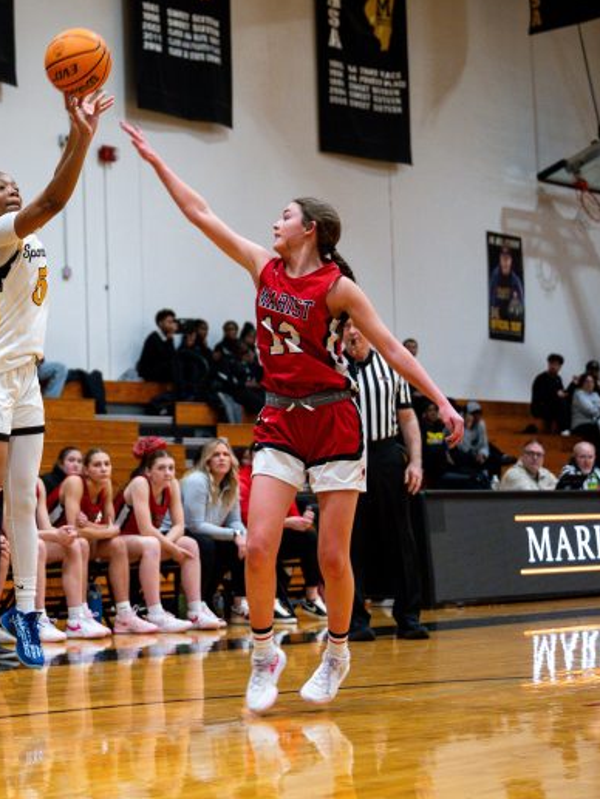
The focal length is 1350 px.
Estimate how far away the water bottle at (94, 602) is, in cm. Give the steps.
Edge pixels: (93, 583), (98, 620)
Actual span ≈ 24.6 cm
Apparent span = sqrt((98 - 93)^2 + (620 - 583)^2) = 37 px
Depth = focal length * actual span / apparent span = 1350 * 24.6 / 37 = 897.6 cm
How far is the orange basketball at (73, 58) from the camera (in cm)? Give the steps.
Edge pixels: (78, 27), (78, 97)
Actual span ≈ 24.6 cm
Apparent span = 97 - 27 = 70 px
Depth = focal length * actual span / apparent span = 1350 * 24.6 / 70 = 474.4 cm
